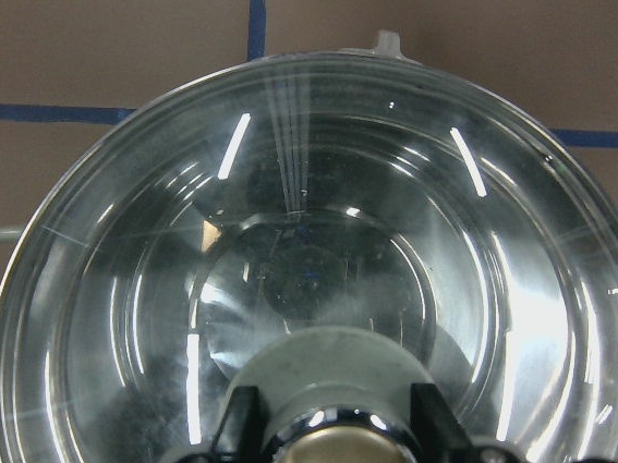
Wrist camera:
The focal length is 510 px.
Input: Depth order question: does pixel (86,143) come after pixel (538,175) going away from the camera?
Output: Yes.
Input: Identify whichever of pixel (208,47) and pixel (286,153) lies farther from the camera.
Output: pixel (208,47)
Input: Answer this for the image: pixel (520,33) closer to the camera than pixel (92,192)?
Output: No.
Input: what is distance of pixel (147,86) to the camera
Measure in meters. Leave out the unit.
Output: 0.300
